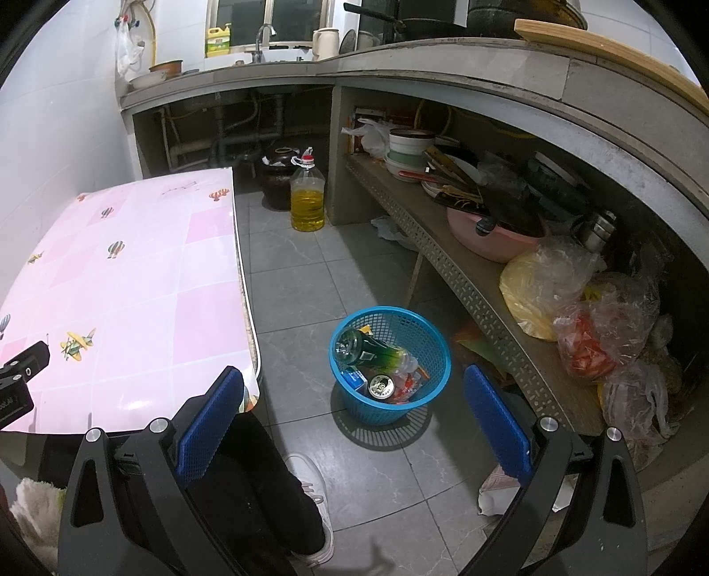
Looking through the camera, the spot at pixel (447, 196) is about 46 cm away.
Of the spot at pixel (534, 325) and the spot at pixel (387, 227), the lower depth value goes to the spot at pixel (534, 325).
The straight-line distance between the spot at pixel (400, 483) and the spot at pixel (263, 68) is 153 cm.
